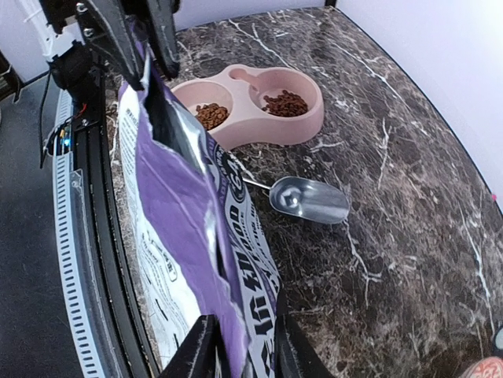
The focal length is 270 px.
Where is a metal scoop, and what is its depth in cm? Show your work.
Position in the image: (311, 200)
Endpoints: (290, 214), (300, 178)
Size in pixels = √((300 - 290)² + (214 - 178)²) = 37 px
True size ≈ 5.4 cm
Distance from the camera = focal length · true size / size in pixels = 270 · 5.4 / 37 = 39.4 cm
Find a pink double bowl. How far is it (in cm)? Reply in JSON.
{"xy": [240, 87], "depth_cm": 45.1}
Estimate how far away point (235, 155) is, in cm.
45.0
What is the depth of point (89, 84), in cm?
48.2
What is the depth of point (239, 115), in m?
0.423
